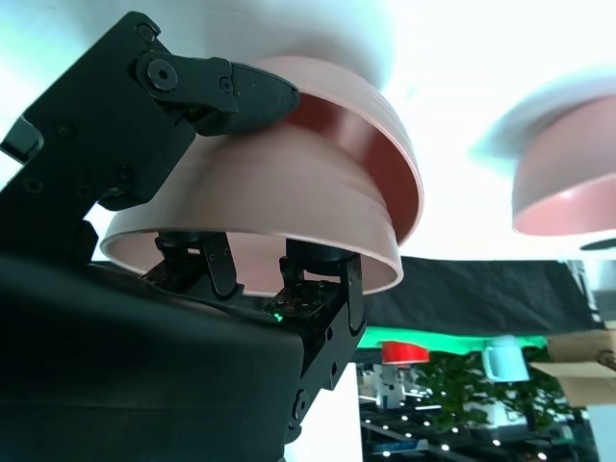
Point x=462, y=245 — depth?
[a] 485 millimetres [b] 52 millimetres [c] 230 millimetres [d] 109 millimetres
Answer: a
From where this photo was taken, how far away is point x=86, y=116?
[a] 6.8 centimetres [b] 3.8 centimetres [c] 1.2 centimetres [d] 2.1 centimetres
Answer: a
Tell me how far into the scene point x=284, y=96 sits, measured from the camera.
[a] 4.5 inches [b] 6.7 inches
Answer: a
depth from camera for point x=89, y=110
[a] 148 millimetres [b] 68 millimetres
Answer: b
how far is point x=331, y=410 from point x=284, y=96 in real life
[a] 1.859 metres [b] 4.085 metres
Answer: a
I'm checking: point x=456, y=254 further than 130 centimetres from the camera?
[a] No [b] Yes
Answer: a
